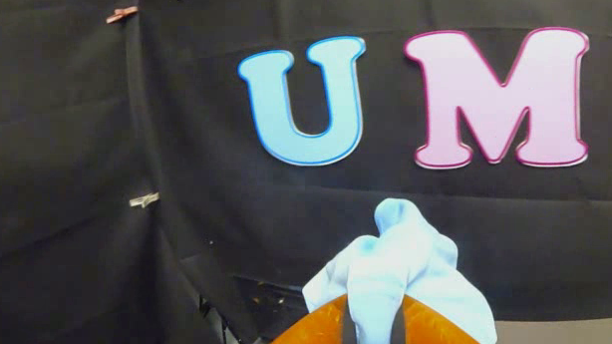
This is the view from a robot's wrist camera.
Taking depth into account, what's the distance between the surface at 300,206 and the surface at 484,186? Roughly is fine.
Straight line: 449 mm.
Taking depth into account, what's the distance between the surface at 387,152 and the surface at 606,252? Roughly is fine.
Straight line: 579 mm.
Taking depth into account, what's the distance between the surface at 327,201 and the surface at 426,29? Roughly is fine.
Straight line: 496 mm.
